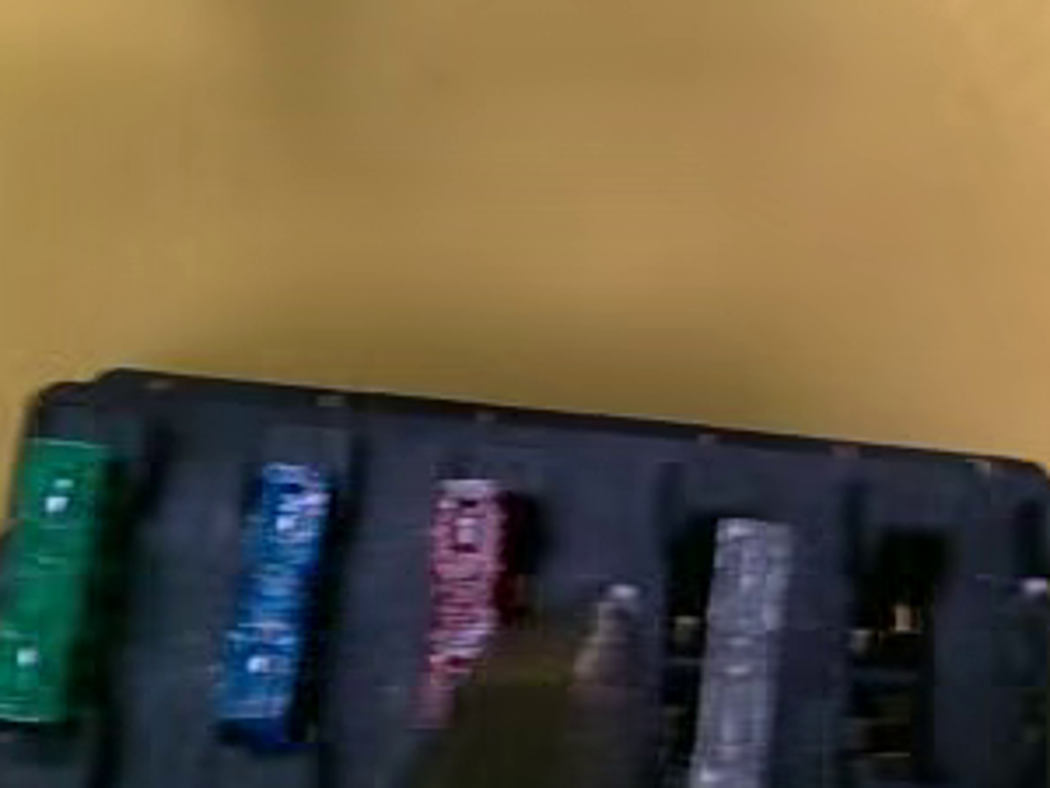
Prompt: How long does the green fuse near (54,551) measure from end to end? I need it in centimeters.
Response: approximately 2.1 centimeters

